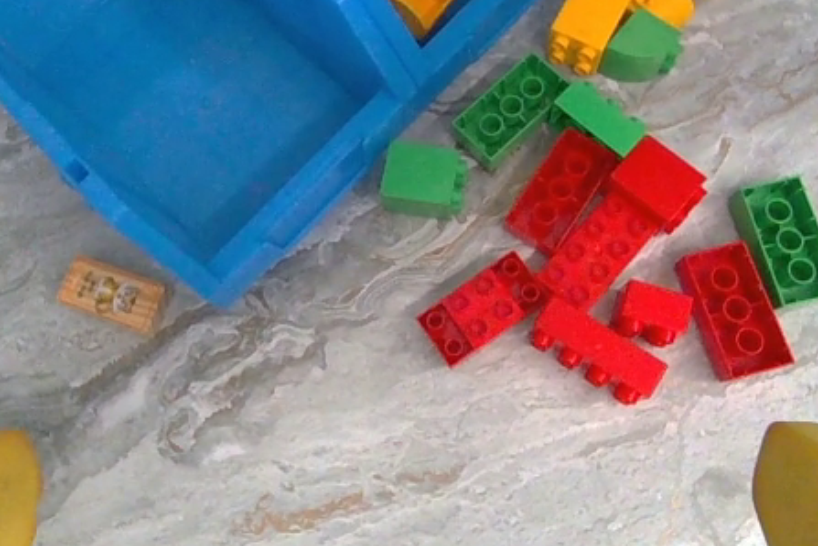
i wonder if the red lego near (x=745, y=341) is wider than 0.6 inches
=> yes
depth check: the red lego near (x=745, y=341) vs the blue bin near (x=209, y=66), which is farther
=> the blue bin
how far is the blue bin near (x=209, y=66) from the studded red plastic brick near (x=652, y=314) in real life
Round it.
=> 12 inches
